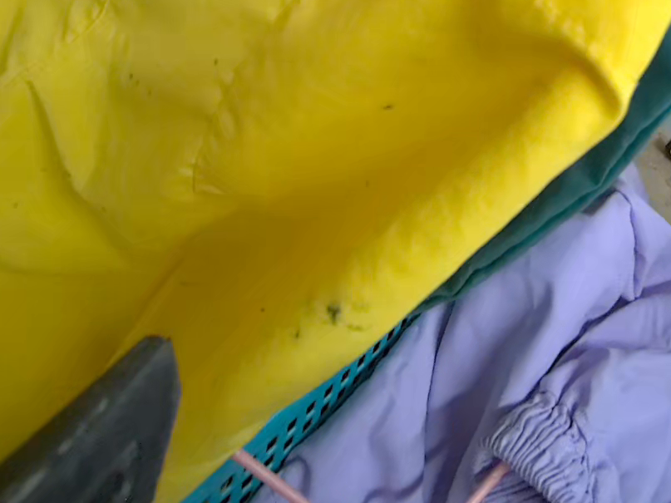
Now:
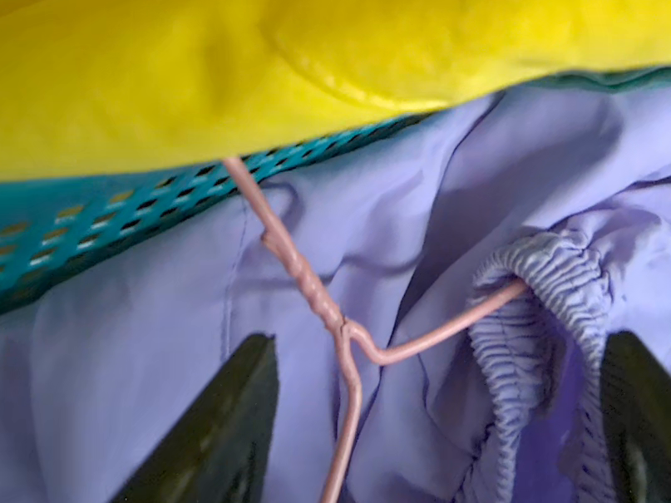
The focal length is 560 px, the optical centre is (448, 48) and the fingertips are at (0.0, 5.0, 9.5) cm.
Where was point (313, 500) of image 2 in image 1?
out of view
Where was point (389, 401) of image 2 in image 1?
out of view
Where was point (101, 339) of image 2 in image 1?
out of view
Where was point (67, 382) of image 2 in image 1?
out of view
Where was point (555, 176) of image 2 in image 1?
[514, 353]
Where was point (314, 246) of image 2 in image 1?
[332, 499]
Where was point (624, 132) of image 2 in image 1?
[555, 289]
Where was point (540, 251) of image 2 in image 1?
[512, 429]
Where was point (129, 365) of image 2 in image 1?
out of view
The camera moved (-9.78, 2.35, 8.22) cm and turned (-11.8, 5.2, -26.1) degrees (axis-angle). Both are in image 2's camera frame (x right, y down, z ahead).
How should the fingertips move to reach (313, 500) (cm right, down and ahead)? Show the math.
Same point in image 1: out of view, so can't triangulate
Depth: about 19.1 cm
Right of the camera: about -4.6 cm
Down from the camera: about 14.5 cm
Offset = (right, down, depth) - fingertips = (-4.6, 14.5, 19.1) - (0.0, 5.0, 9.5) = (-4.6, 9.5, 9.6) cm
Would the fingertips close on that exact spot? no
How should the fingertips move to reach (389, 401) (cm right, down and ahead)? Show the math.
Same point in image 1: out of view, so can't triangulate
Depth: about 21.5 cm
Right of the camera: about -2.3 cm
Down from the camera: about 12.7 cm
Offset = (right, down, depth) - fingertips = (-2.3, 12.7, 21.5) - (0.0, 5.0, 9.5) = (-2.3, 7.7, 12.0) cm
Would the fingertips close on that exact spot? no
